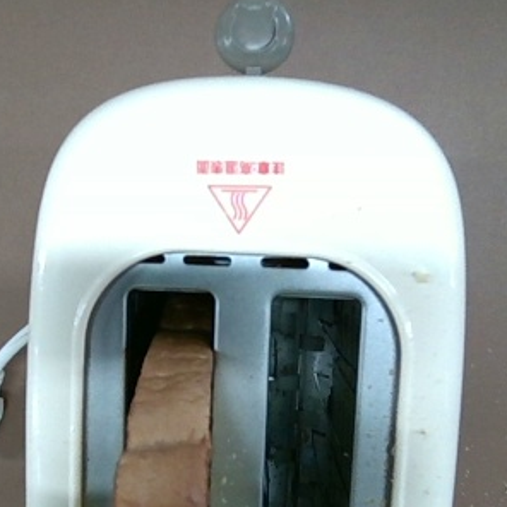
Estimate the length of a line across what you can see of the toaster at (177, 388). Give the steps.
True size ≈ 12.5 cm
Edge pixels: (26, 388), (459, 388)
Size in the image = 459 - 26 = 433 px
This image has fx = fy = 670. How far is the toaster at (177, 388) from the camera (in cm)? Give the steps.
Depth = focal length · true size / size in the image = 670 · 12.5 / 433 = 19.3 cm
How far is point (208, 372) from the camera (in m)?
0.173
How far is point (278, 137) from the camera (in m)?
0.179
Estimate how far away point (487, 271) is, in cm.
33.8
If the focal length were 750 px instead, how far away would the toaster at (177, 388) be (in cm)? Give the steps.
Depth = focal length · true size / size in the image = 750 · 12.5 / 433 = 21.7 cm
